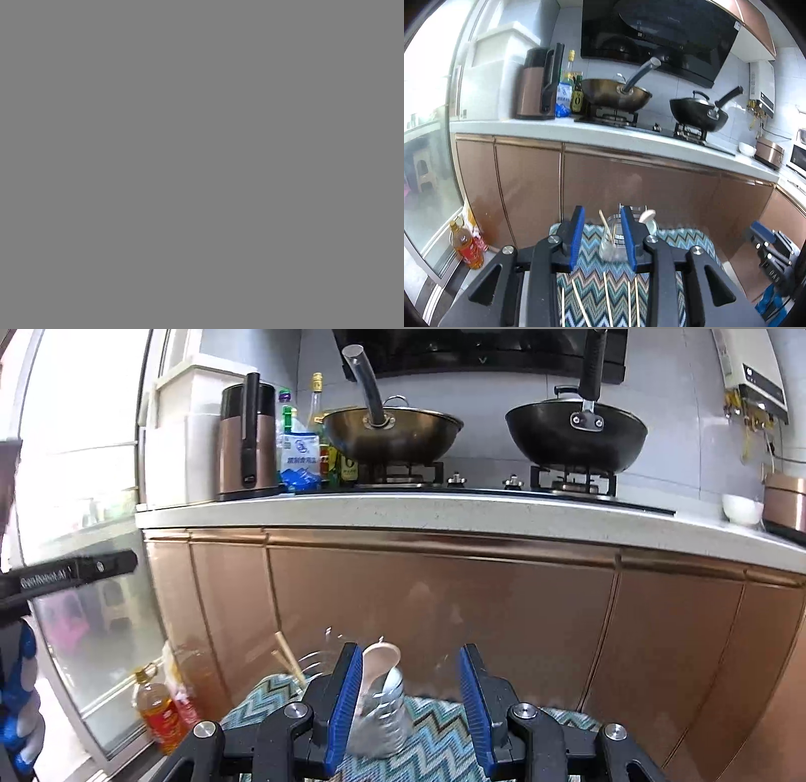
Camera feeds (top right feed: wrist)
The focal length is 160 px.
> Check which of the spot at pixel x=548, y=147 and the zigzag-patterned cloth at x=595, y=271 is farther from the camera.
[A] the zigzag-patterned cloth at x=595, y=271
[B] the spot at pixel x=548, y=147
[B] the spot at pixel x=548, y=147
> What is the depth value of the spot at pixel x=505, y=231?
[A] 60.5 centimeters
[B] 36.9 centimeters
[A] 60.5 centimeters
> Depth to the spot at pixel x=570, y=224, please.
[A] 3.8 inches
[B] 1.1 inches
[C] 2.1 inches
[A] 3.8 inches
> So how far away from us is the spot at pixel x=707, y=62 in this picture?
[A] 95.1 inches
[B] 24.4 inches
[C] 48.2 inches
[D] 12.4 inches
[B] 24.4 inches
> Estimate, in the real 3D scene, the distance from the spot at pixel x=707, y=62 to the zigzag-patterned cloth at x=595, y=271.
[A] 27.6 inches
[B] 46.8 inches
[B] 46.8 inches
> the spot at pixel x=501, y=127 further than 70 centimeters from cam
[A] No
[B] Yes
[A] No
